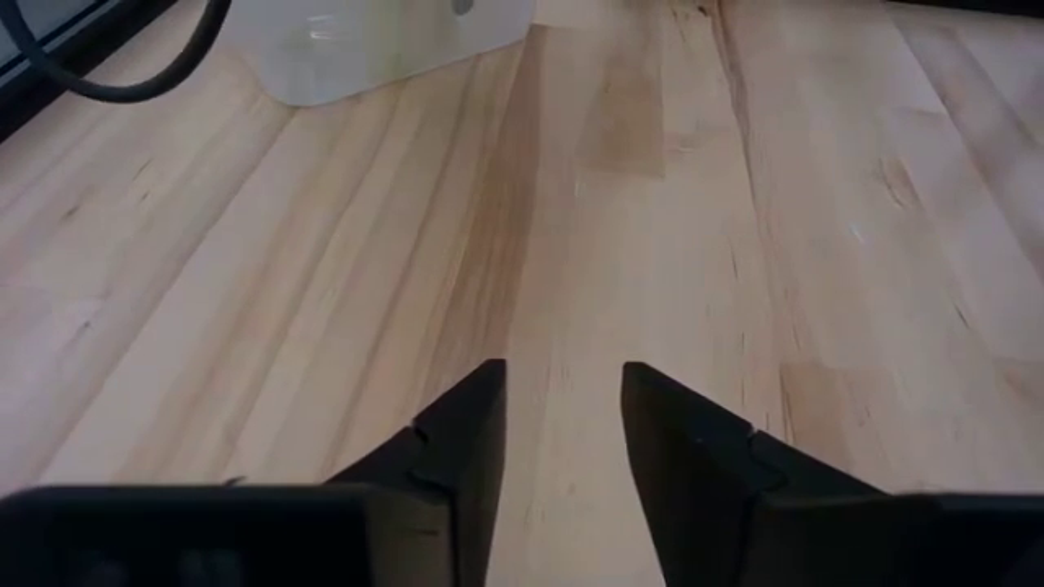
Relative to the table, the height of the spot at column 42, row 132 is 0.000 metres.
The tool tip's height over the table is 0.084 metres.
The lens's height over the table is 0.182 metres.
